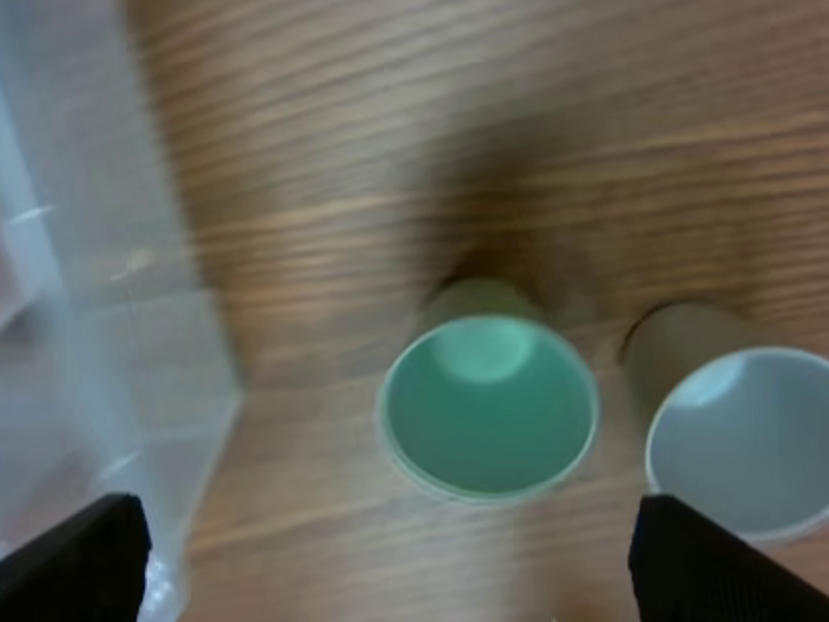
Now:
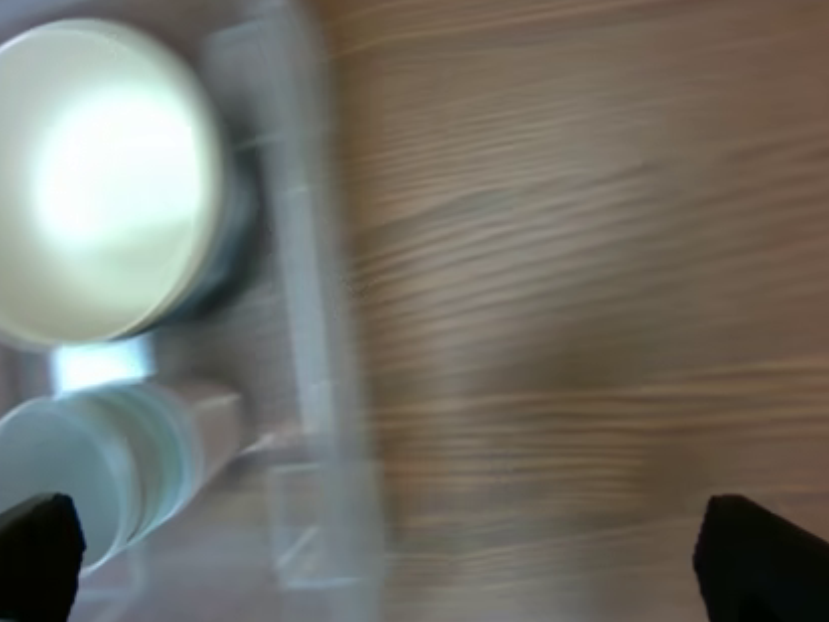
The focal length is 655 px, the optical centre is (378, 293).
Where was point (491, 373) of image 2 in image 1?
[336, 174]
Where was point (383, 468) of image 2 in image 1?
[219, 298]
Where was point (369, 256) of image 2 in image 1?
[158, 27]
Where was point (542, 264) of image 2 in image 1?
[388, 21]
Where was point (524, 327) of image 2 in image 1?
[371, 110]
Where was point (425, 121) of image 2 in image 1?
out of view
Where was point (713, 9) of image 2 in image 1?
out of view
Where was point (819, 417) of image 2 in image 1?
[730, 197]
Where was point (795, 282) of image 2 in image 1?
[715, 23]
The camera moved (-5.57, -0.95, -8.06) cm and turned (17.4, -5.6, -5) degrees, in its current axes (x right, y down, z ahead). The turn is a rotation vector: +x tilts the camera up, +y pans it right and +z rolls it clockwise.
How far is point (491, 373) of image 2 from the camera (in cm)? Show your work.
Same point in image 1: (336, 174)
Lens distortion: small
Corrected for the turn = (336, 174) rotated by (-17.4, 5.6, 5) degrees = (402, 374)
Disparity in x = 402 − 491 = -89 px
Pixels from centre = 402 − 378 = 24 px
Depth = (focal length × move right − pixels from centre × move ahead) ÷ disparity = (655 × (-5.57) − 24 × (-8.06)) ÷ (-89) = (-3648.35 − (-193.44)) ÷ (-89) = -3454.91 ÷ (-89) = 38.8 cm
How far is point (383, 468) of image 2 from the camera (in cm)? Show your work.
Same point in image 1: (219, 298)
Lens distortion: small
Corrected for the turn = (219, 298) rotated by (-17.4, 5.6, 5) degrees = (271, 490)
Disparity in x = 271 − 383 = -112 px
Pixels from centre = 271 − 378 = -107 px
Depth = (focal length × move right − pixels from centre × move ahead) ÷ disparity = (655 × (-5.57) − (-107) × (-8.06)) ÷ (-112) = (-3648.35 − 862.42) ÷ (-112) = -4510.77 ÷ (-112) = 40.3 cm
